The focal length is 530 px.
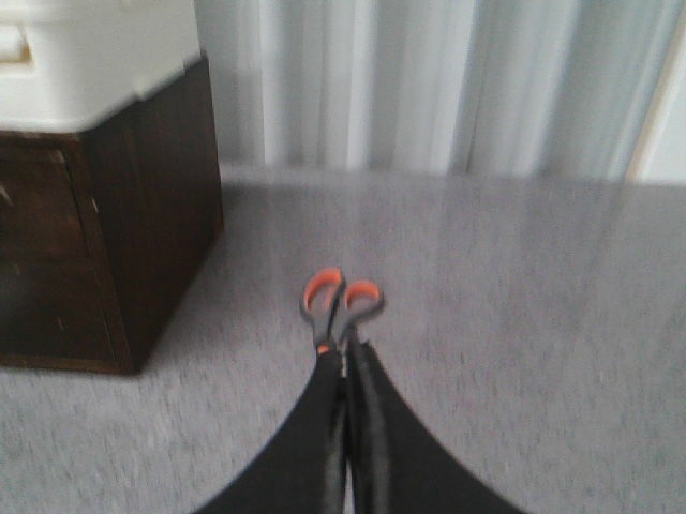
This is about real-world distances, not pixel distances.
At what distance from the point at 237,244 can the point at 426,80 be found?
351 millimetres

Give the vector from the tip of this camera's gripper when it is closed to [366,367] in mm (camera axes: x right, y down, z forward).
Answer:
(2, -8, -16)

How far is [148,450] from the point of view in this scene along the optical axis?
1.216 feet

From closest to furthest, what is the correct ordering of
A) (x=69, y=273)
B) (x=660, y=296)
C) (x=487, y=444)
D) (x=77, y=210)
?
(x=77, y=210)
(x=69, y=273)
(x=487, y=444)
(x=660, y=296)

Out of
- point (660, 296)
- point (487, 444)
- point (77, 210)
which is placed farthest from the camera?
point (660, 296)

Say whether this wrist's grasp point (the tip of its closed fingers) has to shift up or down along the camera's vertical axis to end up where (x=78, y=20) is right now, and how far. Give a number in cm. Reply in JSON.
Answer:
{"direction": "up", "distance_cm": 15.9}

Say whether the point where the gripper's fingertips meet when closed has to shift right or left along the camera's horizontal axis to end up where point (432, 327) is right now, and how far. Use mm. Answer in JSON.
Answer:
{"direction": "right", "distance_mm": 84}

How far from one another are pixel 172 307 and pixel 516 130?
0.546m

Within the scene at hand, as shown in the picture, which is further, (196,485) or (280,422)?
(280,422)

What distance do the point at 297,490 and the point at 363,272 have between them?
0.502m

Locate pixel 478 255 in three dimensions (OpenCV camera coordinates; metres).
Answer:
(0.159, 0.012, 0.604)

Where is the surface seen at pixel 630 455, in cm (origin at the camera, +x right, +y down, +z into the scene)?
(20.9, 15.1, 38.1)

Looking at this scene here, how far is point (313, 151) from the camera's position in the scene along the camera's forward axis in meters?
0.802

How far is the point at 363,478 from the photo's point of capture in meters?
0.075

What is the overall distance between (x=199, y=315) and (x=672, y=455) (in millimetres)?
397

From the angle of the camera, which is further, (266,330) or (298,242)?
(298,242)

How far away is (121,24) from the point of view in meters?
0.351

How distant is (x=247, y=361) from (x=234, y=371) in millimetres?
15

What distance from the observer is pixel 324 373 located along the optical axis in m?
0.099

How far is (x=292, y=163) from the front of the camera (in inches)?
32.05

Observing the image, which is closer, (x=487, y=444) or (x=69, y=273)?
(x=69, y=273)

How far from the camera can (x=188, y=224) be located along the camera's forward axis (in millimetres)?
506

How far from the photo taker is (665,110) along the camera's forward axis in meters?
0.734

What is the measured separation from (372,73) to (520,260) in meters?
0.329

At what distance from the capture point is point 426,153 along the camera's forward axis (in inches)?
30.99

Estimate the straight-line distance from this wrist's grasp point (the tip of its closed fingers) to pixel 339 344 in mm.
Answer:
348

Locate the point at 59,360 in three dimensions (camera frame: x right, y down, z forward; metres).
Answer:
(-0.218, 0.090, 0.414)
